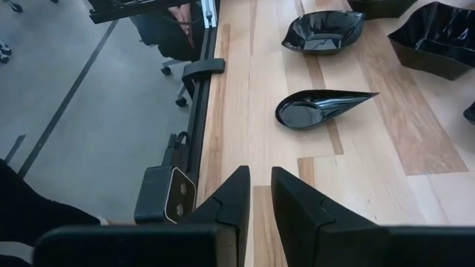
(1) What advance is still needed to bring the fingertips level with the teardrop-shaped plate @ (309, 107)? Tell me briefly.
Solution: 0.155 metres more.
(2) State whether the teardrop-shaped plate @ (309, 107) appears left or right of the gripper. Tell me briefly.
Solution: Should be right.
